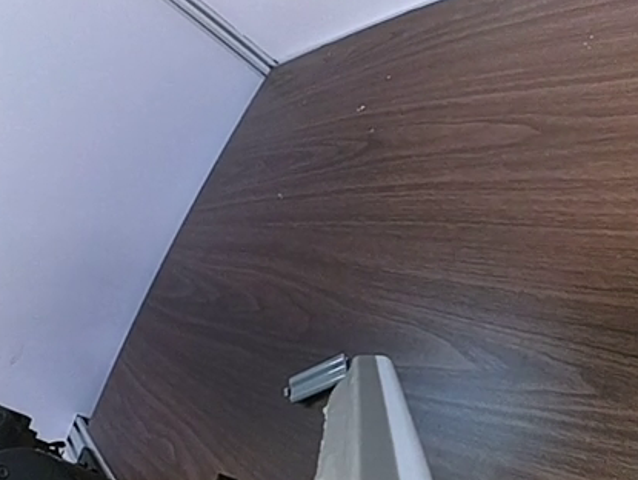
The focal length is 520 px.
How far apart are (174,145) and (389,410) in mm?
835

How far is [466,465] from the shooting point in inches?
10.89

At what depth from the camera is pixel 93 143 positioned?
2.600ft

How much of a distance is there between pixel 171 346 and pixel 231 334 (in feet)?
0.45

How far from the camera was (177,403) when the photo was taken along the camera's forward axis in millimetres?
558

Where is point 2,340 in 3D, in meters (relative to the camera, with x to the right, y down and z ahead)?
(-0.503, 0.152, 0.712)

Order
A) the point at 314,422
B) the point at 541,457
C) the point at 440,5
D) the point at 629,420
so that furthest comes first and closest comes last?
the point at 440,5 > the point at 314,422 > the point at 541,457 > the point at 629,420

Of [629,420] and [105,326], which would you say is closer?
[629,420]

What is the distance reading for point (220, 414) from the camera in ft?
1.59

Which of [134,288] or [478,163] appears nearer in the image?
[478,163]

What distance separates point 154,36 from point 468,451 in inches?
32.91

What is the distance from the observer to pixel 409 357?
0.35 metres

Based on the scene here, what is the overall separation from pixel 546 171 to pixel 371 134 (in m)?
0.23

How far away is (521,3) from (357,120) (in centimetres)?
22.4

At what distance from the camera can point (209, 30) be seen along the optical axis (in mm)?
898

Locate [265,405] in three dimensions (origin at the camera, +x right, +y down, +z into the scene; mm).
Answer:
(-48, 144, 440)

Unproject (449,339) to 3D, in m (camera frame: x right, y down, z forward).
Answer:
(0.087, 0.066, 0.335)

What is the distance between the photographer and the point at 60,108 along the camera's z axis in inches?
29.87

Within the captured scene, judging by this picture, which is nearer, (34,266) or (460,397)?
(460,397)

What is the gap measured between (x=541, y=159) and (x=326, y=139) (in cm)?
30.9

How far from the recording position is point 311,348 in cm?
43.5

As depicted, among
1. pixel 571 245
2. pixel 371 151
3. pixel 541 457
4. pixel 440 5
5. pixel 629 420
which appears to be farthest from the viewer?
pixel 440 5

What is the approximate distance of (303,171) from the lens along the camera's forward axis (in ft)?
2.01
